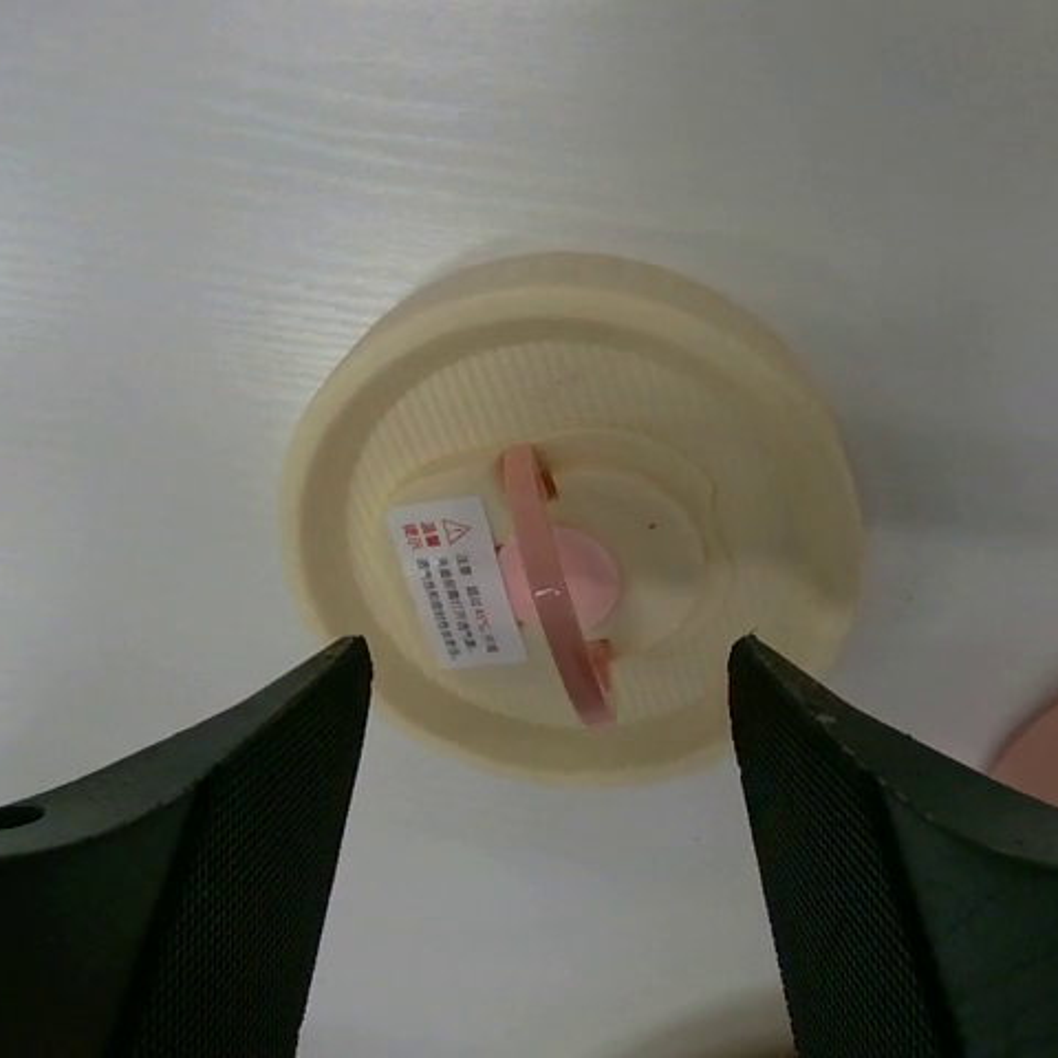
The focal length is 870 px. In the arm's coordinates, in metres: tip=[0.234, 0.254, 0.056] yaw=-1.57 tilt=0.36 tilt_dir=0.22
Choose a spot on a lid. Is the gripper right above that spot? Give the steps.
Lid: pixel (567, 479)
Spot straight below the gripper: (542, 653)
Offset right in the image ≈ 0.003 m
Offset up in the image ≈ 0.021 m
Image right, in the arm's axes = (cos(yaw), sin(yaw)) = (cos(-1.57), sin(-1.57)) = (0.001, -1.000)
Image up, in the arm's axes = (-sin(yaw), cos(yaw)) = (1.000, 0.001)
Move = offset right × image right + offset up × image up = 0.003 × (0.001, -1.000) + 0.021 × (1.000, 0.001) = (0.021, -0.003) m
Target = tip + move = (0.234, 0.254) + (0.021, -0.003) = (0.255, 0.251) m
Distance to move = √(0.021² + (-0.003)²) = 0.021 m
Lined up (within 0.02 m)? 0.021 ≥ 0.02, so no
